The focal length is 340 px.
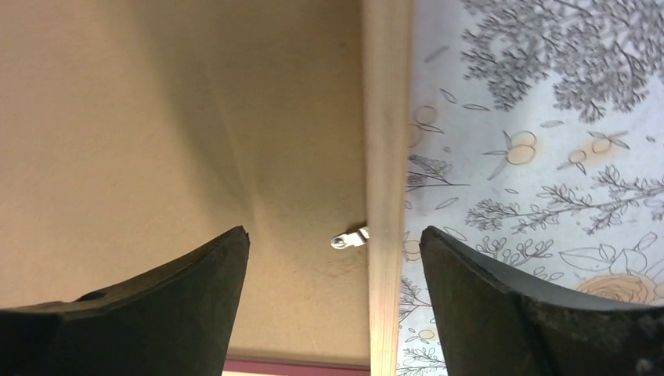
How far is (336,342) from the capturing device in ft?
0.674

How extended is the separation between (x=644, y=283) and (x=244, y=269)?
0.195 metres

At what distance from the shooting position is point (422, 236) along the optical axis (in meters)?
0.151

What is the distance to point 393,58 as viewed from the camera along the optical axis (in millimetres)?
121

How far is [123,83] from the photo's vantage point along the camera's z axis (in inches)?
5.34

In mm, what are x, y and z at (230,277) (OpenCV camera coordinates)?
(-39, 32, 127)

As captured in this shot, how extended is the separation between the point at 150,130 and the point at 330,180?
81 mm

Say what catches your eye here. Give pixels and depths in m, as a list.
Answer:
- small silver clip (350, 237): 0.161 m

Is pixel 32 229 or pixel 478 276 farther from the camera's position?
pixel 32 229

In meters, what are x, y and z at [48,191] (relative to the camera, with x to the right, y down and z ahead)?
(-0.146, 0.000, 0.170)

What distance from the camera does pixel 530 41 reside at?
119 mm

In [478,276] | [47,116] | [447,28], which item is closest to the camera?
[478,276]

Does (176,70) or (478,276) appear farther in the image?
(176,70)

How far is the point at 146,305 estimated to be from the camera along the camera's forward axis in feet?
0.237

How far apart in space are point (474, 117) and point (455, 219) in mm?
50

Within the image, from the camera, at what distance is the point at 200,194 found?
0.160m

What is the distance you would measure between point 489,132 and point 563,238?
0.068m

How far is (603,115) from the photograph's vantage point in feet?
0.422
